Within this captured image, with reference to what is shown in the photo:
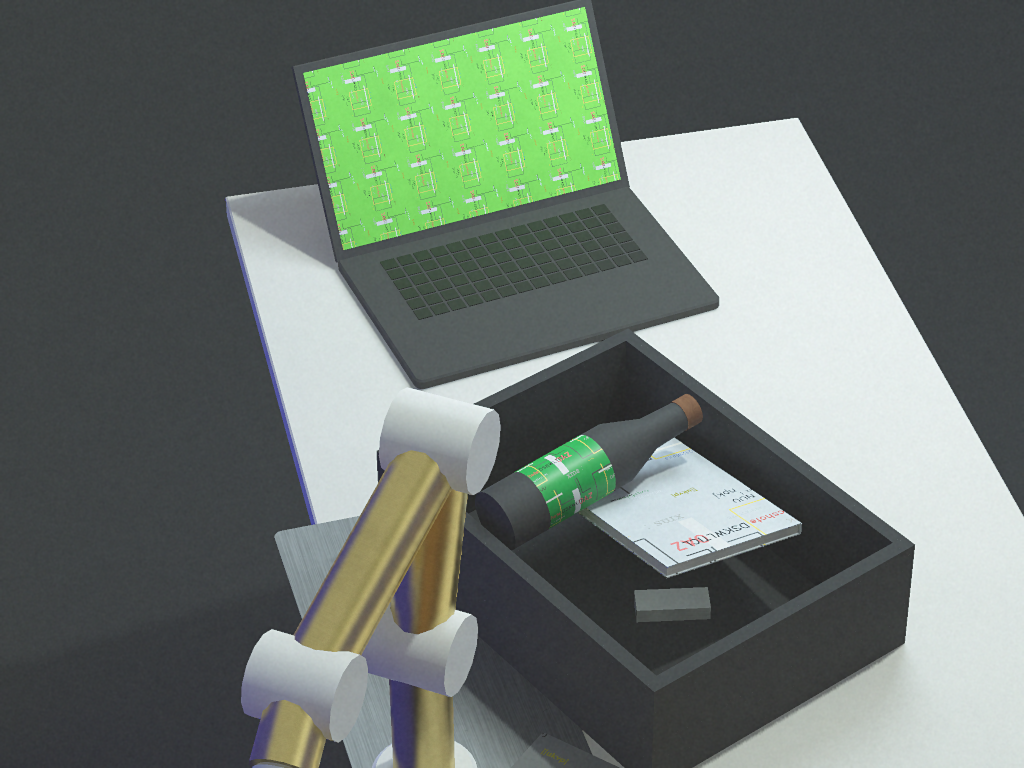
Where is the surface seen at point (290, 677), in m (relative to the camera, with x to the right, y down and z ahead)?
(-0.169, 0.224, 2.217)

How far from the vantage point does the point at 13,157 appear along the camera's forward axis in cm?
474.1

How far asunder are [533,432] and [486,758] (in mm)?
378

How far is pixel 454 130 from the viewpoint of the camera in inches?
123.12

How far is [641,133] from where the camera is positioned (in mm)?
4780

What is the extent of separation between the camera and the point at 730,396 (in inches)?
115.38

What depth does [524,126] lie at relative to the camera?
3154 mm

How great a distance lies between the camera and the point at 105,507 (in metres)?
4.06

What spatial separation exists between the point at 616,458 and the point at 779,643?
24.1 cm

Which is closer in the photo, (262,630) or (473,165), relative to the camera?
(473,165)

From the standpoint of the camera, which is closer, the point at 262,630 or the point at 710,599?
the point at 710,599

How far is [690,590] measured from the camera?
2.68 metres

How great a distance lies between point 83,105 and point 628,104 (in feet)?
2.99

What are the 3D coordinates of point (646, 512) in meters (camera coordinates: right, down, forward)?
(0.122, 0.117, 2.641)

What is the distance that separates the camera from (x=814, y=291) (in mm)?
3068

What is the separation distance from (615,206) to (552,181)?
0.07 metres

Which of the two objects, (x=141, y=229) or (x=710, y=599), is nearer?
(x=710, y=599)
